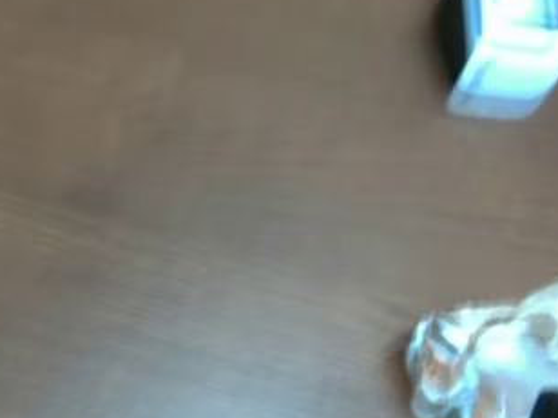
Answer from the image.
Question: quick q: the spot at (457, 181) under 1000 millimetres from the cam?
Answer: Yes.

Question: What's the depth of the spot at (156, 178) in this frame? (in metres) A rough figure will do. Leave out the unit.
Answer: 0.42

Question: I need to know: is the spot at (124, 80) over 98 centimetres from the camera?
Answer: No.

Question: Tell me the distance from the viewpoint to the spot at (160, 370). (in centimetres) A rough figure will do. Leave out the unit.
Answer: 35

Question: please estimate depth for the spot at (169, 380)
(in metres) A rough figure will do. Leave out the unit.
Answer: 0.35

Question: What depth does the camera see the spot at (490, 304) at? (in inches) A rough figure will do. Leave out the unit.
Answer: 18

